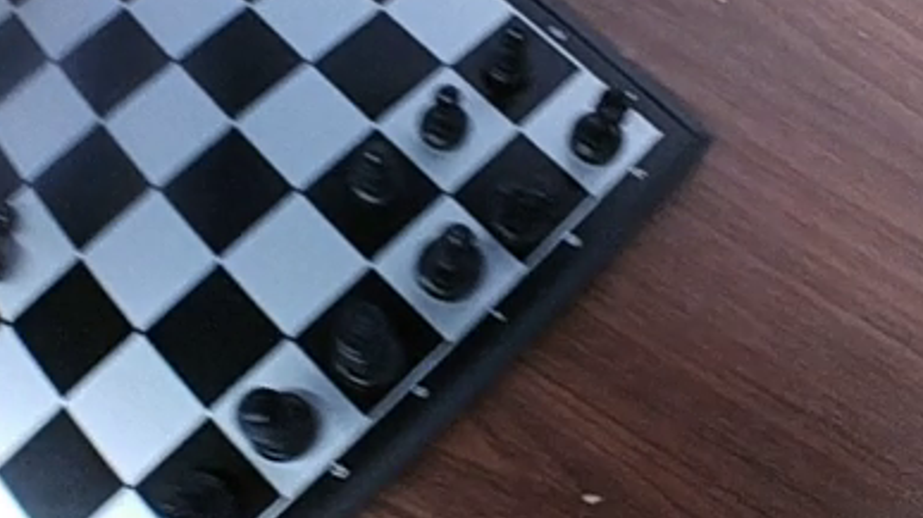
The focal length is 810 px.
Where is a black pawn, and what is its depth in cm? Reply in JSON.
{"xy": [451, 263], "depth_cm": 22.4}
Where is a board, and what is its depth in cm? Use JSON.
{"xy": [170, 106], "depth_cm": 24.5}
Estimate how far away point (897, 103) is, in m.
0.292
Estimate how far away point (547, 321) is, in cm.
23.0
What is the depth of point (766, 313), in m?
0.253
